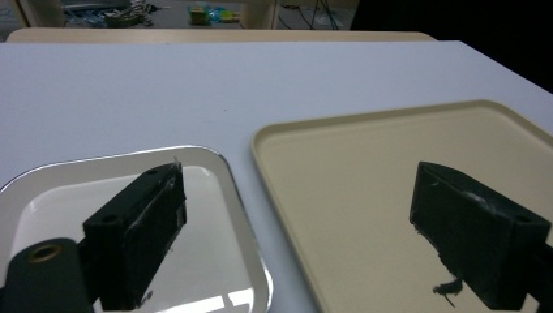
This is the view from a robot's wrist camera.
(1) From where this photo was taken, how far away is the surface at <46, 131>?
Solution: 23.8 centimetres
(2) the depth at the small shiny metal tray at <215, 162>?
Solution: 24.7 centimetres
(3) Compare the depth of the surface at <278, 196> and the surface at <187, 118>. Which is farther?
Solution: the surface at <187, 118>
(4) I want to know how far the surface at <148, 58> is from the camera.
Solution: 34.7 centimetres
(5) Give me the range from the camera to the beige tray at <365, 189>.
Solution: 25.6 centimetres
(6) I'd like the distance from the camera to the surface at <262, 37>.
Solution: 53.4 centimetres
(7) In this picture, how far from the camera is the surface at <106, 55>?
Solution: 33.3 centimetres
